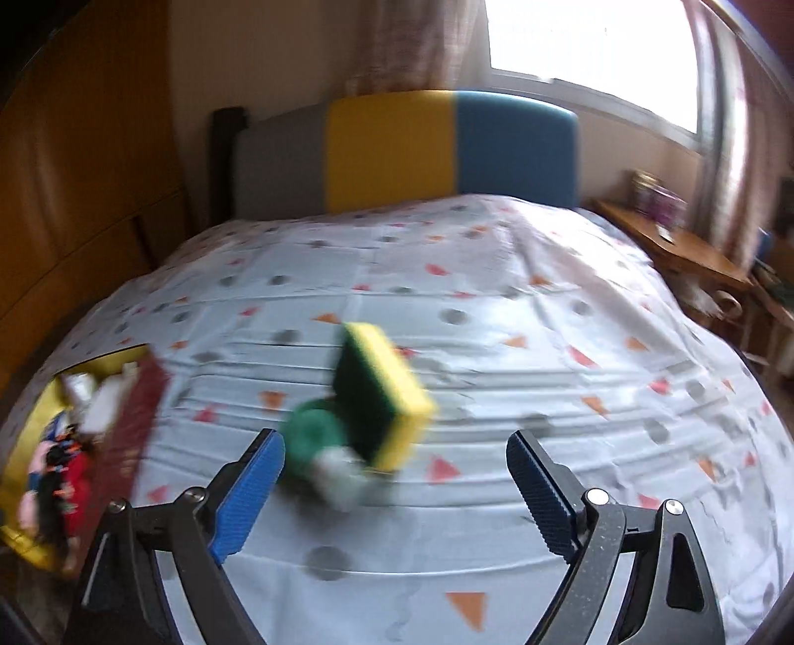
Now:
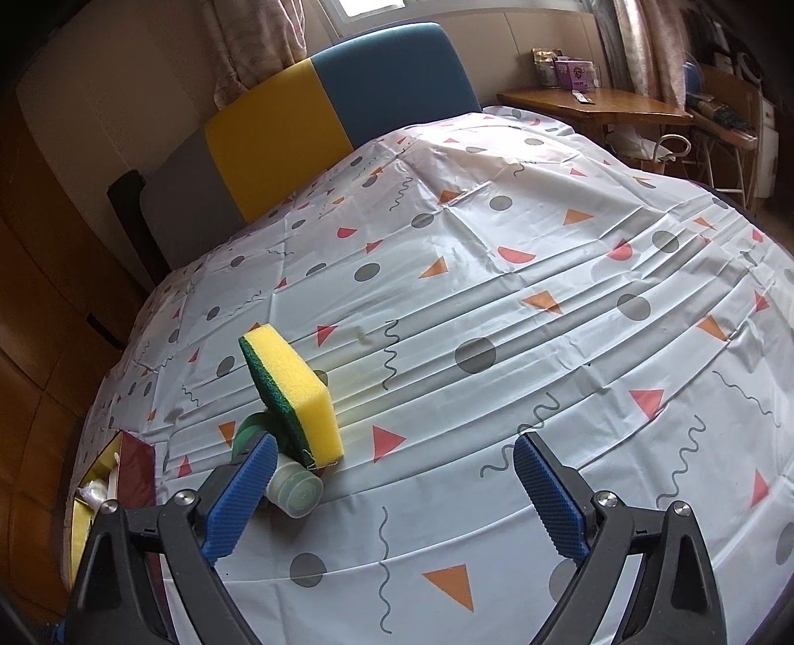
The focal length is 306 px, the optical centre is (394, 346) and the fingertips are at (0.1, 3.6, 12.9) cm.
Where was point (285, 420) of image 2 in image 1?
[382, 420]
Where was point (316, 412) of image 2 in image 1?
[412, 424]
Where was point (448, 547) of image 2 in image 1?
[475, 574]
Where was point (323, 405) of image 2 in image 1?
[424, 420]
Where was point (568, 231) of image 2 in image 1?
[626, 354]
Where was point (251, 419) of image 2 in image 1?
[320, 403]
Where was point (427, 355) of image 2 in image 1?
[496, 411]
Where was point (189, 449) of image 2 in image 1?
[218, 398]
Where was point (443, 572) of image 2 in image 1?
[463, 595]
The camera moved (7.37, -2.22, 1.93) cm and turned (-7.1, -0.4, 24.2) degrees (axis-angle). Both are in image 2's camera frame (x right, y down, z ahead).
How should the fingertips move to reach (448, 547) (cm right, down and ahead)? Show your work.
Match in image 1: (475, 574)
Lens distortion: too large to triangulate
Depth by eye ≈ 14.5 cm
Right of the camera ≈ 3.1 cm
Down from the camera ≈ 11.5 cm
Offset = (right, down, depth) − fingertips = (3.1, 11.5, 14.5) − (0.1, 3.6, 12.9) = (3.0, 7.9, 1.6) cm
Would closing now pinch that exact spot? no
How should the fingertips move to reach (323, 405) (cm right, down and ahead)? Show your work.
Match in image 1: (424, 420)
Lens distortion: small
Corrected for the turn = (424, 420) rotated by (7.1, 0.4, -24.2) degrees = (445, 363)
Shift in x = 445 − 323 = 122 px
Pixels from centre = 445 − 394 = 51 px
Depth = (focal length × move right − pixels from centre × move ahead) ÷ shift = (306 × 7.37 − 51 × 1.93) ÷ 122 = (2255.22 − 98.43) ÷ 122 = 2156.79 ÷ 122 = 17.7 cm
Right of the camera ≈ -4.3 cm
Down from the camera ≈ 3.6 cm
Offset = (right, down, depth) − fingertips = (-4.3, 3.6, 17.7) − (0.1, 3.6, 12.9) = (-4.4, 0.0, 4.8) cm
Would closing now pinch that exact spot? no
